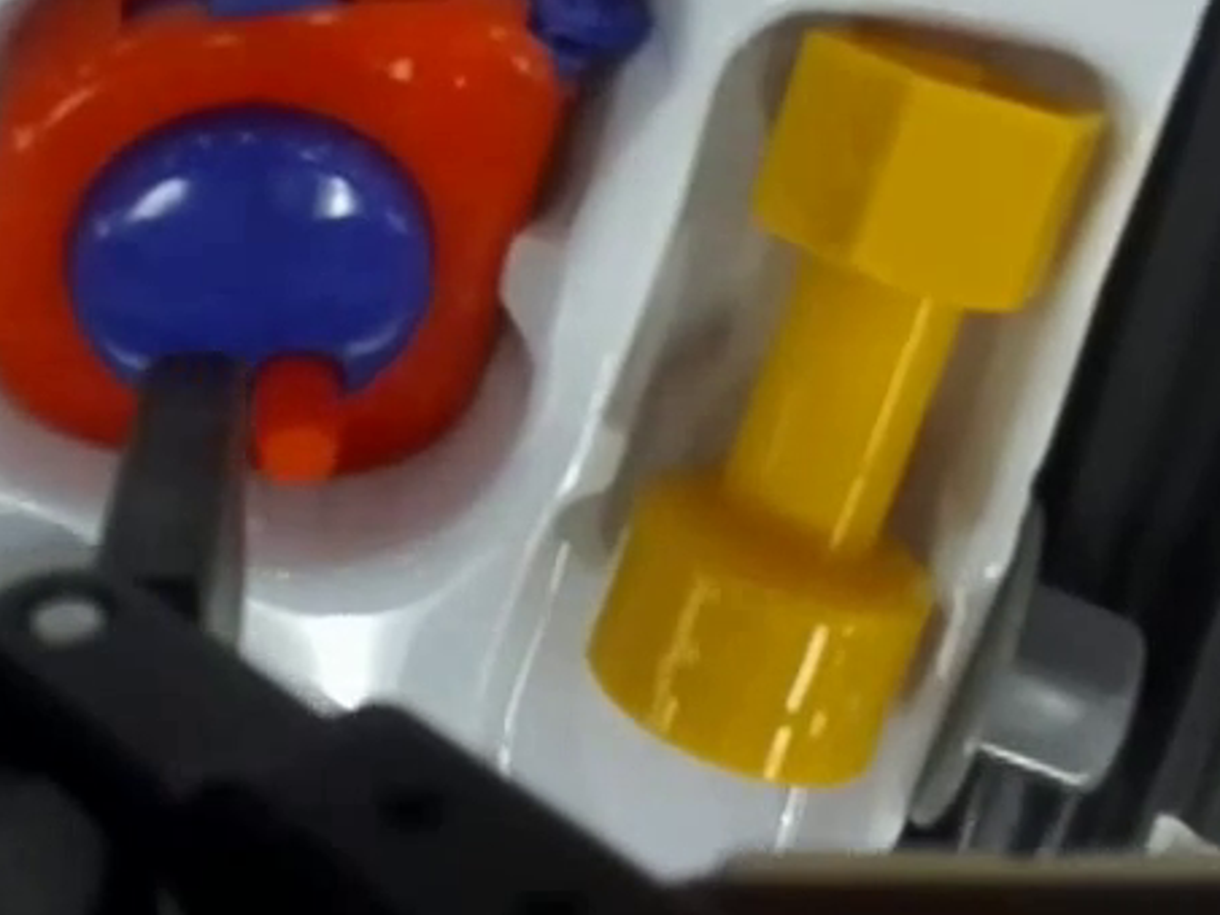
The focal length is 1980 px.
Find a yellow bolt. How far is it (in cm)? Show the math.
Pixel: (916, 187)
Endpoints: (710, 759), (962, 61)
Span in pixels = √((962 - 710)² + (759 - 61)²) = 742 px
Real span ≈ 6.5 cm
Depth = focal length · real span / span in pixels = 1980 · 6.5 / 742 = 17.3 cm
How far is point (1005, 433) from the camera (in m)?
0.17
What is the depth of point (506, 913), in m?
0.09
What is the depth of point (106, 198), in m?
0.18
